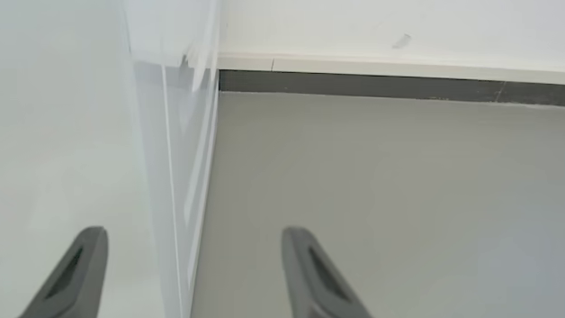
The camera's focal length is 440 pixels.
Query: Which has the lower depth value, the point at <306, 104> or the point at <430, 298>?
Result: The point at <430, 298>
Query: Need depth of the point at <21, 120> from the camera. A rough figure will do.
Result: 7 inches
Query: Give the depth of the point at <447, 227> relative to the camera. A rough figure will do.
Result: 26 inches
